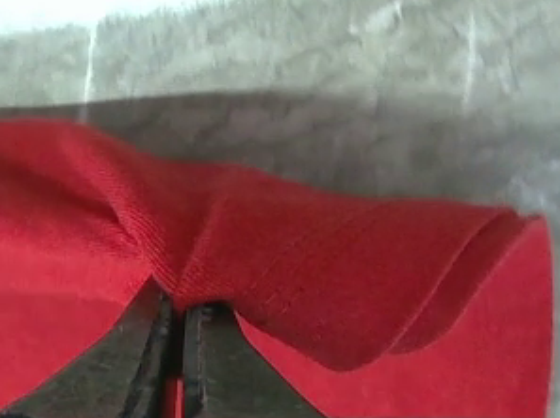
Report the depth value at the spot at 0,16. (Unit: millimeters) Tell me briefly. I'd say 253 millimeters.
Report the depth value at the spot at 559,185. (Unit: millimeters) Tell me briefly. I'd say 229 millimeters.
Report the depth value at the spot at 44,398. (Unit: millimeters) Tell me briefly. I'd say 81 millimeters.
